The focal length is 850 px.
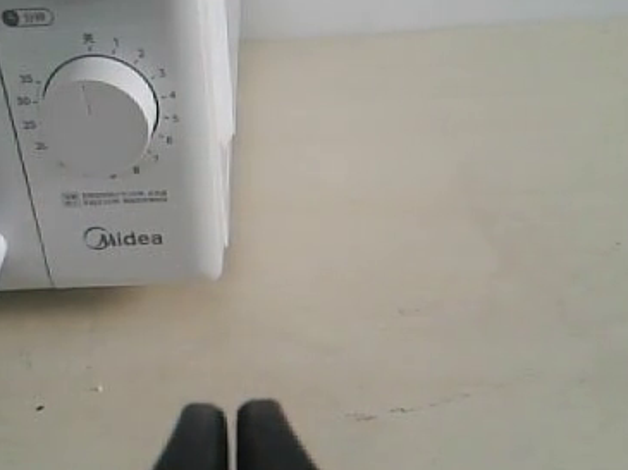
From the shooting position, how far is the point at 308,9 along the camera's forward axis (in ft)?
2.144

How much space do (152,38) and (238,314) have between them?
14.3cm

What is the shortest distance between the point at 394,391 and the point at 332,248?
4.07 inches

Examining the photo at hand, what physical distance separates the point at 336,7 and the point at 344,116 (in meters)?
0.134

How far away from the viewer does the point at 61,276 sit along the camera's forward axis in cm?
38.3

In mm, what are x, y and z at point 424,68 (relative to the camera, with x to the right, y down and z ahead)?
(78, -120, 618)

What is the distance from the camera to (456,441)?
1.115 feet

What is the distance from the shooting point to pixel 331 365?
0.373m

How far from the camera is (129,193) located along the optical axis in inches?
14.02

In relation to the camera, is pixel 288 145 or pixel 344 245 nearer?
pixel 344 245

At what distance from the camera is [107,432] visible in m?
0.342

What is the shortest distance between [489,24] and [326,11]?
12.7 centimetres

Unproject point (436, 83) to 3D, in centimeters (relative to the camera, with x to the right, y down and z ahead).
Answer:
(8.4, -10.5, 59.7)

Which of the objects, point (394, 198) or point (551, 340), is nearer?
point (551, 340)

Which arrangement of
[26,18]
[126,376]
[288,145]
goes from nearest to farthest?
[26,18] < [126,376] < [288,145]

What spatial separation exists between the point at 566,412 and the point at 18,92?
9.97 inches

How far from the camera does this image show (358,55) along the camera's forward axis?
2.093ft

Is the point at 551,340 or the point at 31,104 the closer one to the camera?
the point at 31,104

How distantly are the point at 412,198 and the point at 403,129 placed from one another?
7.9 centimetres

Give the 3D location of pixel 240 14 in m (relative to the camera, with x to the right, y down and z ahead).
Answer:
(-0.056, -0.168, 0.644)

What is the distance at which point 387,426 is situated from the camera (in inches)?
13.63

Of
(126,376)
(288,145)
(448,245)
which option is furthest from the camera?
(288,145)

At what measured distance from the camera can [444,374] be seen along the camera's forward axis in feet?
1.212
